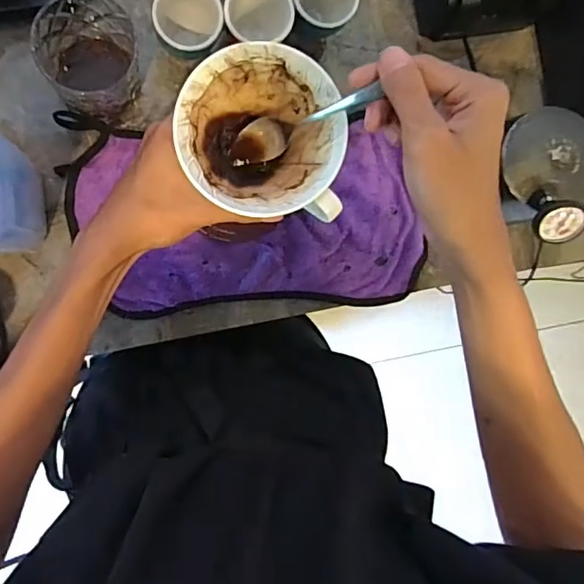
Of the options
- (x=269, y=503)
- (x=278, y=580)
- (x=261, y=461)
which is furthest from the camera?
(x=261, y=461)

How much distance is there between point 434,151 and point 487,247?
0.209ft

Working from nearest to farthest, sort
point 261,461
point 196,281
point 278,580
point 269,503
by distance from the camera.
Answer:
point 278,580
point 269,503
point 261,461
point 196,281

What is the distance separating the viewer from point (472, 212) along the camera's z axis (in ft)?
0.97

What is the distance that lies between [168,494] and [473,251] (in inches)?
8.88

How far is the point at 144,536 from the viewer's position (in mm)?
266

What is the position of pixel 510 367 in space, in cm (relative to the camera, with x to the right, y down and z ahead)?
(13.1, 4.5, 33.4)

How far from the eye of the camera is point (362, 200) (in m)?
0.54

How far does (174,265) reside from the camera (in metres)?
0.49

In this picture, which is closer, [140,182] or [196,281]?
[140,182]

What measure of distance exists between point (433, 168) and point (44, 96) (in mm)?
378

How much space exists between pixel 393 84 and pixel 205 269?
270mm

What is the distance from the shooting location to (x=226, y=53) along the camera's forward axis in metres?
0.32

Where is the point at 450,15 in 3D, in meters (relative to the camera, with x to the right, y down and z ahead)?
(0.153, -0.272, 0.506)

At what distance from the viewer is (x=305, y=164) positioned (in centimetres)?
36.1

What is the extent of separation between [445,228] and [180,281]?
27.8cm

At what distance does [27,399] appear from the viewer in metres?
0.33

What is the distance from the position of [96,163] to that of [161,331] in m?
0.18

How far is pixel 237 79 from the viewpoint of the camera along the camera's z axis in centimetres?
34.4

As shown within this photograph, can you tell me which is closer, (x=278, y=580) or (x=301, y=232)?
(x=278, y=580)

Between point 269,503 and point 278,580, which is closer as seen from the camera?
point 278,580

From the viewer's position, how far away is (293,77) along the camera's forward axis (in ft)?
1.13

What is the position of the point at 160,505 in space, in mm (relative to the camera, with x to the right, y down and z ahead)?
(-75, 120, 289)
